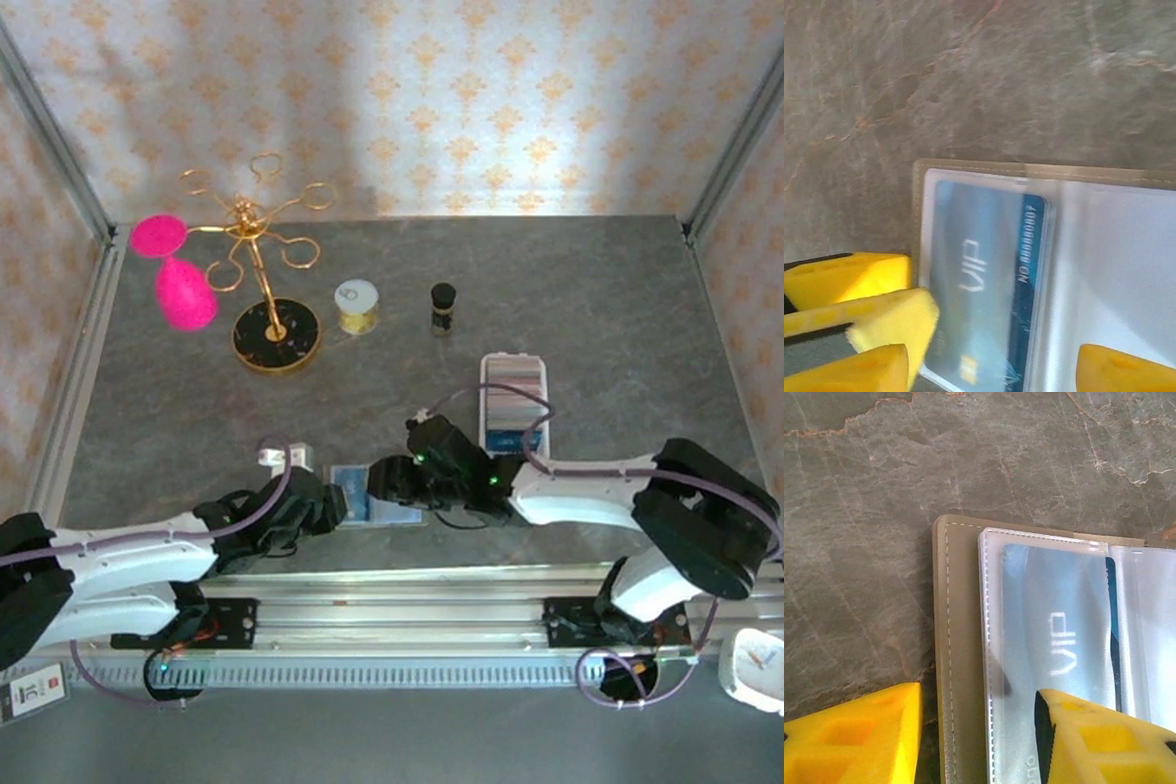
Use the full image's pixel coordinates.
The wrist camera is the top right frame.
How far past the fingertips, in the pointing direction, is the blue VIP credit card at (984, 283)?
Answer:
~1.9 inches.
